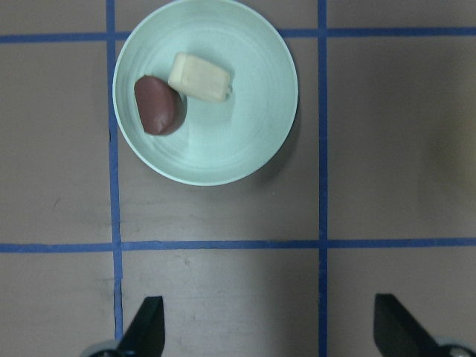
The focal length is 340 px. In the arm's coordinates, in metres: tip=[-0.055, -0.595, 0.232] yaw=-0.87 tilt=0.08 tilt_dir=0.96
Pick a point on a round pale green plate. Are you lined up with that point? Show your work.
Round pale green plate: pixel (245, 140)
Where the gripper would land: (255, 223)
Offset right in the picture ≈ -0.010 m
Offset up in the picture ≈ 0.096 m
Picture right, in the arm's axes = (cos(yaw), sin(yaw)) = (cos(-0.87), sin(-0.87)) = (0.645, -0.764)
Picture up, in the arm's axes = (-sin(yaw), cos(yaw)) = (0.764, 0.645)
Move = offset right × picture right + offset up × picture up = -0.010 × (0.645, -0.764) + 0.096 × (0.764, 0.645) = (0.067, 0.070) m
New position = tip + move = (-0.055, -0.595) + (0.067, 0.070) = (0.012, -0.525) m
Distance to move = √(0.067² + 0.070²) = 0.097 m
Lined up (within 0.02 m)? 0.097 ≥ 0.02, so no
